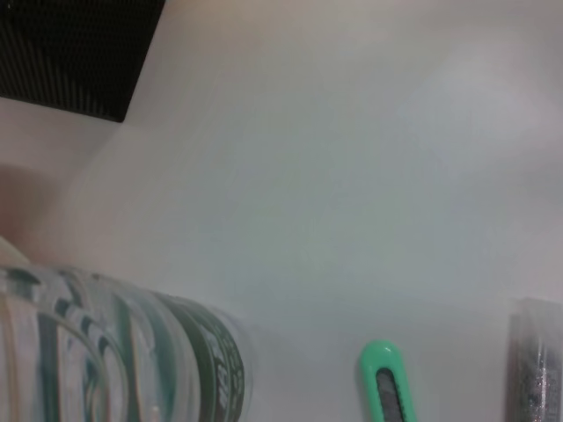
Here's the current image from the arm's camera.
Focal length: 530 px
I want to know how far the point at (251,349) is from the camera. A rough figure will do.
21 cm
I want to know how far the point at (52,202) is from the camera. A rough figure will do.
24 cm
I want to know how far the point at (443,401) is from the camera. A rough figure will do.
20 cm
